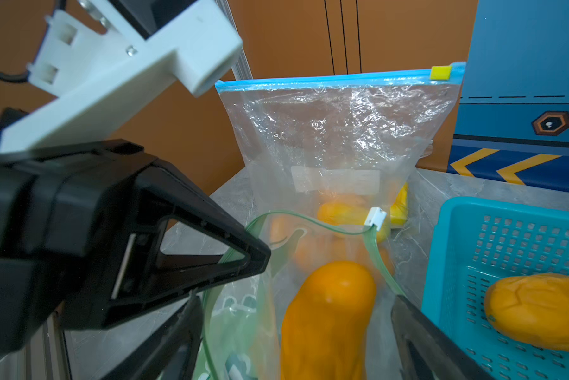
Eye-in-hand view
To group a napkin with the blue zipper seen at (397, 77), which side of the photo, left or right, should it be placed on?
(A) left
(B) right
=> (B) right
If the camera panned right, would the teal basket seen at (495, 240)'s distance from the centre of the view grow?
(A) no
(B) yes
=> (A) no
